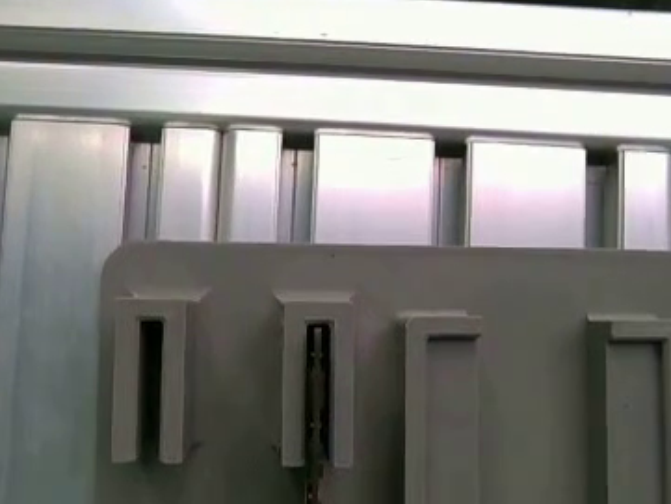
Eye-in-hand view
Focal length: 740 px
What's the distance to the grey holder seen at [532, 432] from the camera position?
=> 18.4 centimeters.
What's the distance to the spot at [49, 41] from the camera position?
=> 18.4 centimeters.
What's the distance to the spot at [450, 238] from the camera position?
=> 19.5 centimeters.
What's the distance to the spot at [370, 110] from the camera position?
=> 19.1 centimeters.
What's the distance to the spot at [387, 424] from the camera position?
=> 17.9 centimeters.
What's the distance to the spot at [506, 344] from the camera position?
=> 18.4 centimeters.
